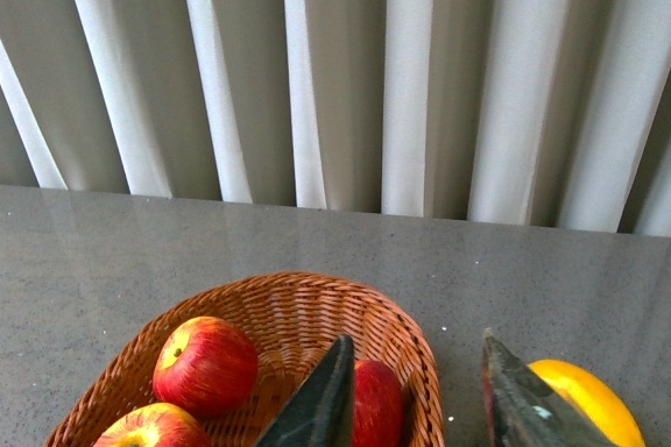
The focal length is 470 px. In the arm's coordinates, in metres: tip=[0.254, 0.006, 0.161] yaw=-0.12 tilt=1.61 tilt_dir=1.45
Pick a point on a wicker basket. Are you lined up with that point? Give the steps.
Wicker basket: at (419, 431)
Where the gripper would land if it went straight down: below the image
Offset right in the image ≈ 0.027 m
Offset up in the image ≈ 0.123 m
Image right, in the arm's axes = (cos(yaw), sin(yaw)) = (cos(-0.12), sin(-0.12)) = (0.993, -0.120)
Image up, in the arm's axes = (-sin(yaw), cos(yaw)) = (0.120, 0.993)
Move = offset right × image right + offset up × image up = 0.027 × (0.993, -0.120) + 0.123 × (0.120, 0.993) = (0.042, 0.119) m
New position = tip + move = (0.254, 0.006) + (0.042, 0.119) = (0.296, 0.125) m
Distance to move = √(0.042² + 0.119²) = 0.126 m
Lined up (within 0.02 m)? 0.126 ≥ 0.02, so no
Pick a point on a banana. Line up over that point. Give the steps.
Banana: at (588, 402)
Where the gripper would land if it went straight down: below the image
Offset right in the image ≈ 0.167 m
Offset up in the image ≈ 0.179 m
Image right, in the arm's axes = (cos(yaw), sin(yaw)) = (cos(-0.12), sin(-0.12)) = (0.993, -0.120)
Image up, in the arm's axes = (-sin(yaw), cos(yaw)) = (0.120, 0.993)
Move = offset right × image right + offset up × image up = 0.167 × (0.993, -0.120) + 0.179 × (0.120, 0.993) = (0.187, 0.158) m
New position = tip + move = (0.254, 0.006) + (0.187, 0.158) = (0.441, 0.164) m
Distance to move = √(0.187² + 0.158²) = 0.245 m
Already lined up (within 0.02 m)? 0.245 ≥ 0.02, so no
